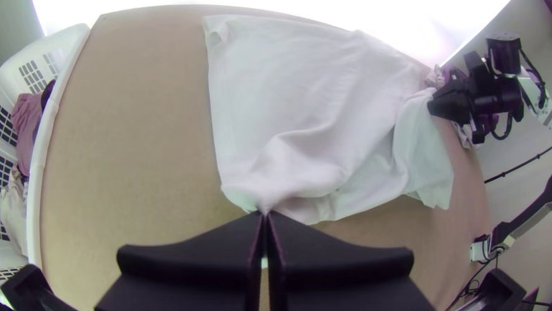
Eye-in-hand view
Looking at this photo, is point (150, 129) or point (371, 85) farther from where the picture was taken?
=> point (371, 85)
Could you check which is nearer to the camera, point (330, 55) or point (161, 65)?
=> point (161, 65)
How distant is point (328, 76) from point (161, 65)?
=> 29.5 centimeters
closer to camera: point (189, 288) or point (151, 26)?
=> point (189, 288)
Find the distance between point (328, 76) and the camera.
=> 37.9 centimeters
